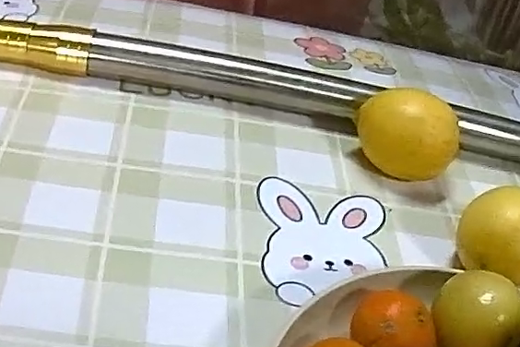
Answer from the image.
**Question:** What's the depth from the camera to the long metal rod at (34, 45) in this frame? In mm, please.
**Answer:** From the lens, the long metal rod at (34, 45) is about 383 mm away.

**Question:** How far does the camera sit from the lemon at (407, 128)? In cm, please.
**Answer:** The lemon at (407, 128) has a depth from the camera of 38.8 cm.

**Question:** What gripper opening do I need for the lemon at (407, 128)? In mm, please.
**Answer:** From the image, the width of the lemon at (407, 128) is estimated at 59 mm.

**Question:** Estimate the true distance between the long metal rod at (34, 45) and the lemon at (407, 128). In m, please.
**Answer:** Going straight from the long metal rod at (34, 45) to the lemon at (407, 128) covers 0.231 m.

